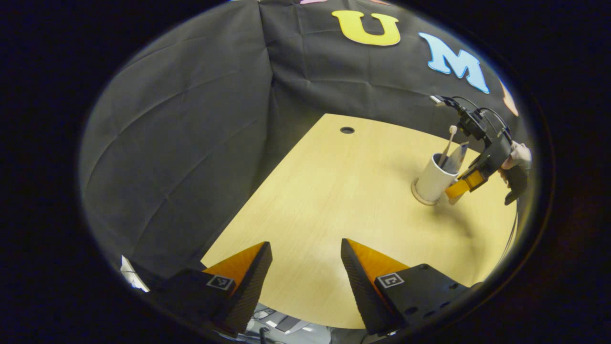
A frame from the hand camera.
Q: quick check: the white cup or pixel (232, 188) closer to cam? (Use none if it's out of view.)
A: The nearer one is the white cup.
